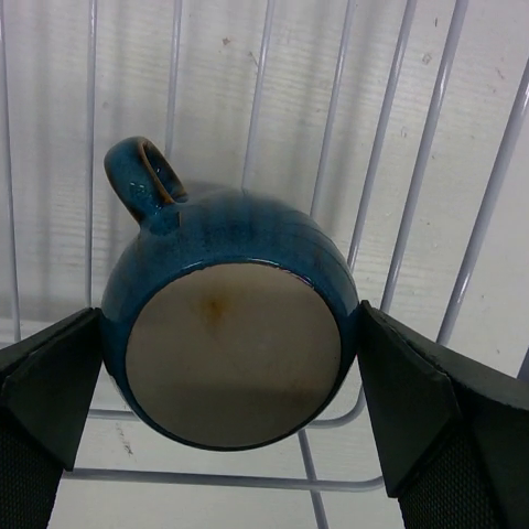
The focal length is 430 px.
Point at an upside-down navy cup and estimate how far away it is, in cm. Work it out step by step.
Location: (234, 353)
Endpoints: (105, 292), (357, 298)
Apparent size = √((357 - 105)² + (298 - 292)²) = 252 px
Physical size ≈ 7.4 cm
Distance = focal length · physical size / apparent size = 430 · 7.4 / 252 = 12.6 cm
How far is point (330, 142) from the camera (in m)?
0.19
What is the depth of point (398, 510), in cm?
10.5
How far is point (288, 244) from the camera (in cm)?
11.8
